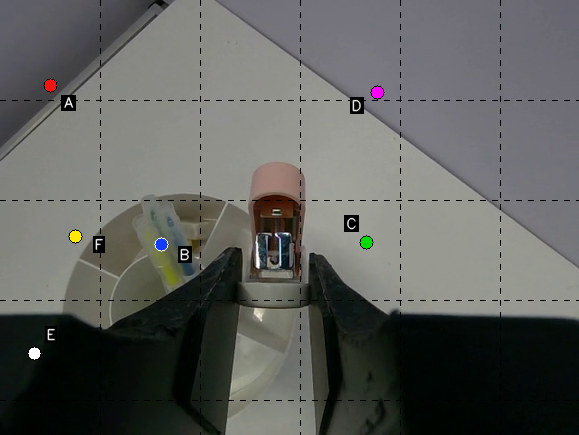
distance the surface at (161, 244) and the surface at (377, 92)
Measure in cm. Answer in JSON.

{"answer_cm": 24.4}

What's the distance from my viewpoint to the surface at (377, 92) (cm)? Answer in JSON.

{"answer_cm": 32.4}

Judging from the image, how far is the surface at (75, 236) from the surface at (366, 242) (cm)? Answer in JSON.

{"answer_cm": 27.1}

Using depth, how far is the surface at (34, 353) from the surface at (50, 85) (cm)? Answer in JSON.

{"answer_cm": 46.5}

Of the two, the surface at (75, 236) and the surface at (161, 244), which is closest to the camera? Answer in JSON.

{"answer": "surface at (161, 244)"}

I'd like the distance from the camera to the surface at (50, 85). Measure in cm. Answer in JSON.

{"answer_cm": 39.3}

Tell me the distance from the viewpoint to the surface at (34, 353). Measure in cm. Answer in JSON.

{"answer_cm": 3.2}

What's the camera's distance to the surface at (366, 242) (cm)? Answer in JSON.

{"answer_cm": 32.4}

